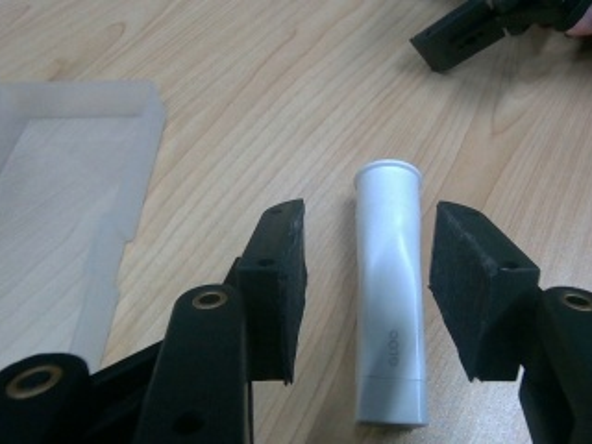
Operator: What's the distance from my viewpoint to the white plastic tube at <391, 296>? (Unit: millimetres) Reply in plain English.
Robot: 123mm.
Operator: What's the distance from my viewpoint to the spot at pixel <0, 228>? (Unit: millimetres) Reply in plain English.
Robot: 172mm.
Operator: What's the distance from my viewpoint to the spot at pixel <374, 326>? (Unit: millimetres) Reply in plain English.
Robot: 119mm.
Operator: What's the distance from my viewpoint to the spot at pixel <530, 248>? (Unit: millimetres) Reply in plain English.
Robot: 151mm.
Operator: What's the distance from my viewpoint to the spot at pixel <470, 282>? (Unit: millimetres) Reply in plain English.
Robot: 79mm.
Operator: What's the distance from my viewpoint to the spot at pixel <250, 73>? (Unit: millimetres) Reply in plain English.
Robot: 216mm.
